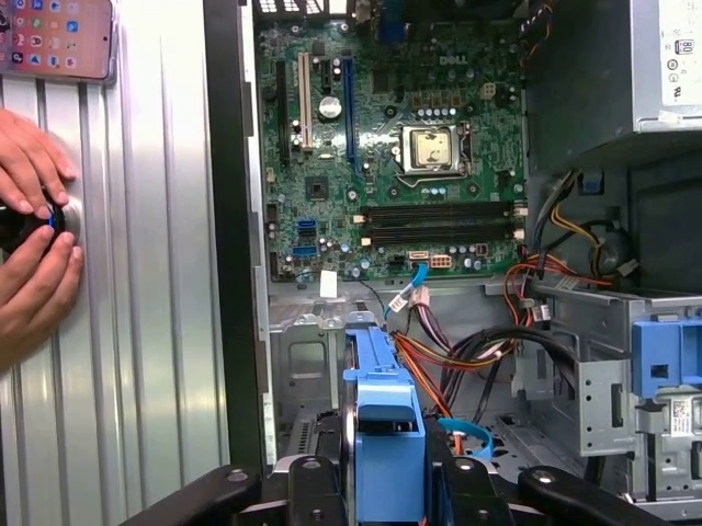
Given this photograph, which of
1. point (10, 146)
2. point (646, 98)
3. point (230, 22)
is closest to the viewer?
point (230, 22)

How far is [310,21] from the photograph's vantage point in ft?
1.297

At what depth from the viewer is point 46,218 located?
0.383 metres

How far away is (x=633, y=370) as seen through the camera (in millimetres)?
266

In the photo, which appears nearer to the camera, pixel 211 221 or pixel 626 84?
pixel 626 84

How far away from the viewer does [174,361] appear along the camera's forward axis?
0.423 m

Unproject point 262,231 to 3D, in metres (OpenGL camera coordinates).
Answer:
(-0.052, 0.021, -0.254)

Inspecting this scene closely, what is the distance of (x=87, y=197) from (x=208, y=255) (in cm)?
13.0

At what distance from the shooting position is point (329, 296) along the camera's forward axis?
351 mm

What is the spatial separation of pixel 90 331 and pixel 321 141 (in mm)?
290

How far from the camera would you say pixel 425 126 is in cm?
40.0

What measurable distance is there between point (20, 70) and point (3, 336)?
243 mm

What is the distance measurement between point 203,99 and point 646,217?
1.410 feet

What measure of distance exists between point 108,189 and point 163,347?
0.163 meters

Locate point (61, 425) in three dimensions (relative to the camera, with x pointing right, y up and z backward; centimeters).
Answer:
(-28.6, -15.6, -42.4)

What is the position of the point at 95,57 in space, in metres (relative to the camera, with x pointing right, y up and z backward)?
(-0.235, 0.195, -0.396)

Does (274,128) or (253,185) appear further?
(274,128)

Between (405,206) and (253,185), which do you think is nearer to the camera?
(253,185)

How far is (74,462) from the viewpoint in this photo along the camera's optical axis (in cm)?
42.5

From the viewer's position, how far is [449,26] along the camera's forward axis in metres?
0.396

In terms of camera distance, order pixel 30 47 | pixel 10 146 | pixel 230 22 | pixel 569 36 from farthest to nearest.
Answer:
pixel 30 47
pixel 10 146
pixel 569 36
pixel 230 22

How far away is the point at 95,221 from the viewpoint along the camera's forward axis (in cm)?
41.6

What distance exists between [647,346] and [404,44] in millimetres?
317
